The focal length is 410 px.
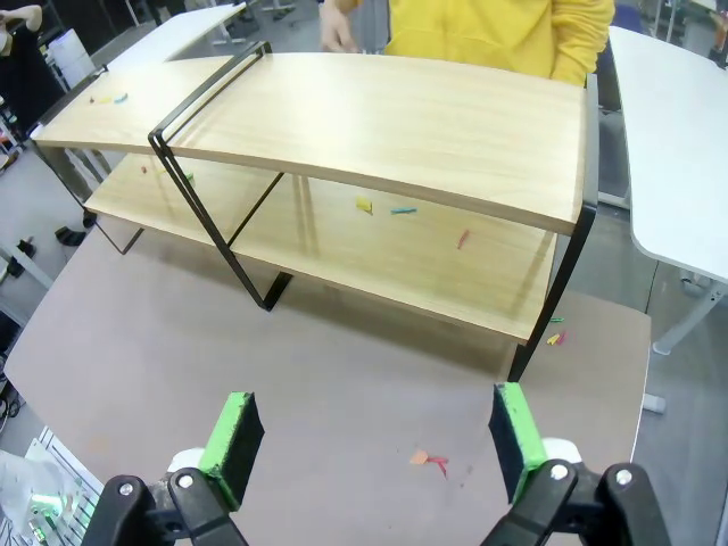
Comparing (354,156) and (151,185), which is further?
(151,185)

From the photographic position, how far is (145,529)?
0.278 feet

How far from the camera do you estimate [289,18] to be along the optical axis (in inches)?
133.14

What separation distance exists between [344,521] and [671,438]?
3.949 ft

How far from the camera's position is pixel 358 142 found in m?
0.330

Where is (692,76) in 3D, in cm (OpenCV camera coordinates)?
(109.8, -68.6, 93.1)

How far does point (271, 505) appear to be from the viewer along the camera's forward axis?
49.2 cm

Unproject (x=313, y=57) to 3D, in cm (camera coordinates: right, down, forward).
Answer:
(-6.1, -26.7, 43.8)

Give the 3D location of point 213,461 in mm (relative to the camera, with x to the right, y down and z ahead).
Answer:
(-44, 53, 107)

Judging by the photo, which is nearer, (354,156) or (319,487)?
(354,156)

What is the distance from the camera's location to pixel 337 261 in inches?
19.50

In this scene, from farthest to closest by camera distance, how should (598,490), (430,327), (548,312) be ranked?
1. (430,327)
2. (548,312)
3. (598,490)

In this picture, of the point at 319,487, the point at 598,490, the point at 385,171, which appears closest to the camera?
the point at 598,490

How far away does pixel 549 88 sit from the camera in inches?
13.76

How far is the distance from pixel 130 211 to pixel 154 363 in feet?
0.880

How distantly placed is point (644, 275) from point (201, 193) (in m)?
1.520

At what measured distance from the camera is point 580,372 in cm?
52.6

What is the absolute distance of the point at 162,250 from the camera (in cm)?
78.9

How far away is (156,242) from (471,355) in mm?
672

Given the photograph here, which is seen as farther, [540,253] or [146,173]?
[146,173]

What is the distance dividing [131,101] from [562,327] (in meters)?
0.716

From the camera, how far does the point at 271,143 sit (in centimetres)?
34.8

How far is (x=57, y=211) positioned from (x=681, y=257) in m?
3.621
